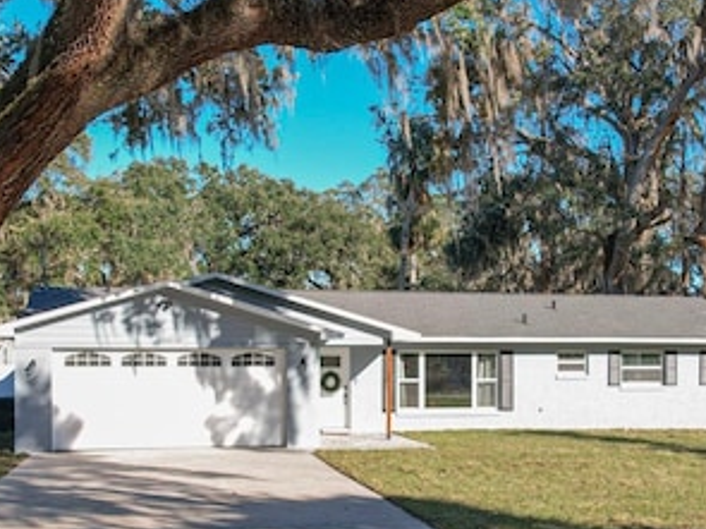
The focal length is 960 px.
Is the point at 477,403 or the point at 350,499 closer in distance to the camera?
the point at 350,499

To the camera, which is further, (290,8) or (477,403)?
(477,403)

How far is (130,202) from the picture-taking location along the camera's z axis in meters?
30.5

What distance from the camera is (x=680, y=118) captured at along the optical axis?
28.2 meters

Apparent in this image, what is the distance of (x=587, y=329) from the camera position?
2185 centimetres

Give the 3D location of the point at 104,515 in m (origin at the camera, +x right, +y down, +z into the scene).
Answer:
(-2.54, 2.57, 9.65)

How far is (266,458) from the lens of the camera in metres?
15.5

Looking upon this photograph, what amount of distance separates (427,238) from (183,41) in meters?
28.2

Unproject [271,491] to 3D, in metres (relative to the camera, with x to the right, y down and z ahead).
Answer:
(-0.99, 2.76, 11.44)

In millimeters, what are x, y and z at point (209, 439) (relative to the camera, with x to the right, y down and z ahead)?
(-2636, 3216, 17452)

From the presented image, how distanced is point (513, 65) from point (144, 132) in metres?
4.94

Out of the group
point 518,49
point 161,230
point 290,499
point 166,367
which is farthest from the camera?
point 161,230

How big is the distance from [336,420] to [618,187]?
1244 cm

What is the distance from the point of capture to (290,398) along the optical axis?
1768 cm

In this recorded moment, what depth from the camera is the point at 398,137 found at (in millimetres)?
30351

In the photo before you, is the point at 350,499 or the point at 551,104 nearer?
the point at 350,499

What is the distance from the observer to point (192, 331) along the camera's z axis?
57.1 feet

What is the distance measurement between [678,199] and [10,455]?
21133mm

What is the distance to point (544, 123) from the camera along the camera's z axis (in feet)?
94.1

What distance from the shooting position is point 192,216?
4008 centimetres

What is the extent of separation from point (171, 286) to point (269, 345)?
2.07m

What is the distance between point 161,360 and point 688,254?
2036 cm

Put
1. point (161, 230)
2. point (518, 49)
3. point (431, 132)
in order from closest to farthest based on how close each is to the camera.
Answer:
point (518, 49)
point (431, 132)
point (161, 230)
